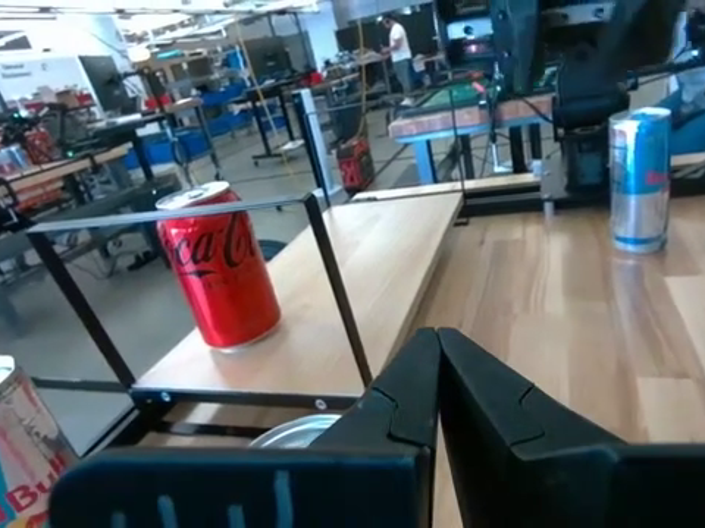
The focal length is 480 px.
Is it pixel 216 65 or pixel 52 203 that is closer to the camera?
pixel 52 203

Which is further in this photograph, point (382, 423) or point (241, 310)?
point (241, 310)

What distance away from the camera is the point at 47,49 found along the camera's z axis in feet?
13.282

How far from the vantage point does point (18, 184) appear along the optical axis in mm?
2871

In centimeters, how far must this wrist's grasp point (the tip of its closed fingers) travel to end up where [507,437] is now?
4.9

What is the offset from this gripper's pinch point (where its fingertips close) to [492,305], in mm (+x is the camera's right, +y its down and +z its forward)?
(113, 20, 331)

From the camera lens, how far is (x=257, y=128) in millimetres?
4975

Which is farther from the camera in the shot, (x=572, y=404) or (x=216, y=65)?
(x=216, y=65)

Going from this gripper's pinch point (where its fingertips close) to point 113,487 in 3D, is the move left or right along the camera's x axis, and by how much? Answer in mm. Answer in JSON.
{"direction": "left", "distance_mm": 38}

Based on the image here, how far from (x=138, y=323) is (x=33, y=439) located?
8.789ft

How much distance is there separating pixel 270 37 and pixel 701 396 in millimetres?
4878

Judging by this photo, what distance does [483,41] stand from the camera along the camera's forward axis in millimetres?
317

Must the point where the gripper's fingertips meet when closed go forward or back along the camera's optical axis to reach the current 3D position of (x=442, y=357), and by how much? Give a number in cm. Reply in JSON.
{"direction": "back", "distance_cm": 2.0}

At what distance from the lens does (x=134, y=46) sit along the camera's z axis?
4.419 meters

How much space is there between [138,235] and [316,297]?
3697mm

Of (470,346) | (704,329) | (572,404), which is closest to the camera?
(470,346)

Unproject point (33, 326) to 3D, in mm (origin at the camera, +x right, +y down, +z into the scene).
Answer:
(-1921, 379, 3032)

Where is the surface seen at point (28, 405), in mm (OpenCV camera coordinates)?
(-157, 69, 245)

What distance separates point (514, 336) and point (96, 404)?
7.109 feet

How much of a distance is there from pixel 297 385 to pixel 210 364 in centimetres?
8.9

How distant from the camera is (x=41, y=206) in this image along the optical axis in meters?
3.213

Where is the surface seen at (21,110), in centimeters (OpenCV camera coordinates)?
(-216.6, -100.8, 331.5)

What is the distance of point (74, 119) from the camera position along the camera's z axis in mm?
3420

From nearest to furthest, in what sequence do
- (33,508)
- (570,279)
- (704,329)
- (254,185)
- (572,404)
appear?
(33,508)
(572,404)
(704,329)
(570,279)
(254,185)

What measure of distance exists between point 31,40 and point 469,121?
3968 millimetres

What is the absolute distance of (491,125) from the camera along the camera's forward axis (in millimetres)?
1633

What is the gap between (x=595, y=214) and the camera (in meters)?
0.572
